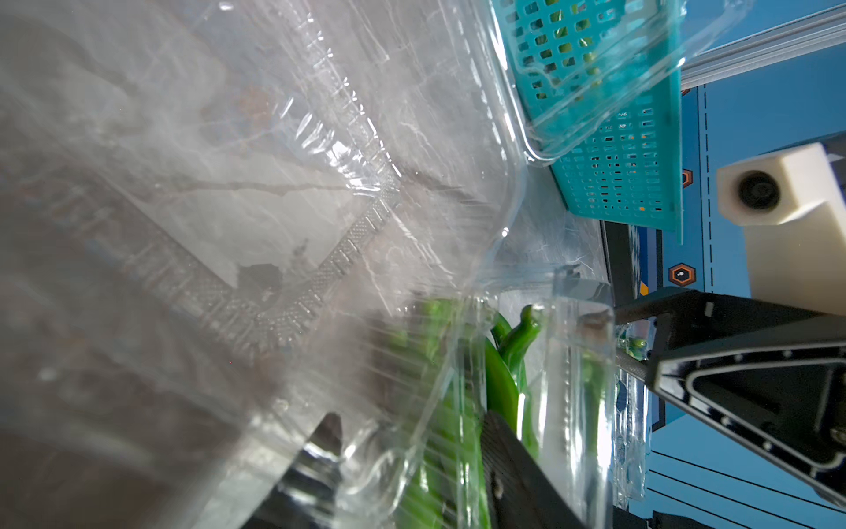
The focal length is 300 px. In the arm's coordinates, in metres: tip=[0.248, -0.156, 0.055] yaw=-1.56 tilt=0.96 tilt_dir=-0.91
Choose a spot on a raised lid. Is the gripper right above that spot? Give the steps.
Raised lid: pixel (275, 229)
Going straight down, the gripper lands at: (339, 394)
Offset right in the image ≈ -0.027 m
Offset up in the image ≈ 0.061 m
Image right, in the arm's axes = (cos(yaw), sin(yaw)) = (cos(-1.56), sin(-1.56)) = (0.011, -1.000)
Image up, in the arm's axes = (-sin(yaw), cos(yaw)) = (1.000, 0.011)
Move = offset right · image right + offset up · image up = -0.027 · (0.011, -1.000) + 0.061 · (1.000, 0.011) = (0.061, 0.028) m
Target = tip + move = (0.248, -0.156) + (0.061, 0.028) = (0.309, -0.128) m
Length of the move = √(0.061² + 0.028²) = 0.067 m
Lined up (within 0.02 m)? 0.067 ≥ 0.02, so no
